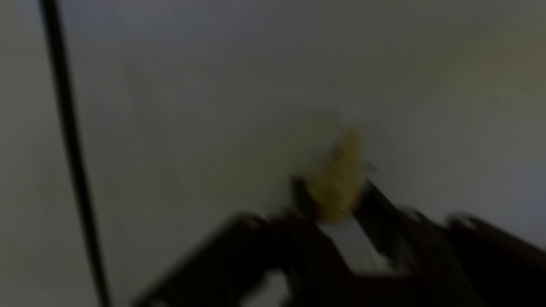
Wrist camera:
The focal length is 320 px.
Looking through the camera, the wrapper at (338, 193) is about 14.0 cm away.
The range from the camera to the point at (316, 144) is 16.2 cm.
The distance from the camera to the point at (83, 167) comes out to 17.4 cm.
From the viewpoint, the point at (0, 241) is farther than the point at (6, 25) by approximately 5.1 cm.
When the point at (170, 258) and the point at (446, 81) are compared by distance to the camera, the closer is the point at (446, 81).
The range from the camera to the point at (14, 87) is 15.8 cm.
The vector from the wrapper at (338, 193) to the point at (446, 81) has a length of 7.3 cm.
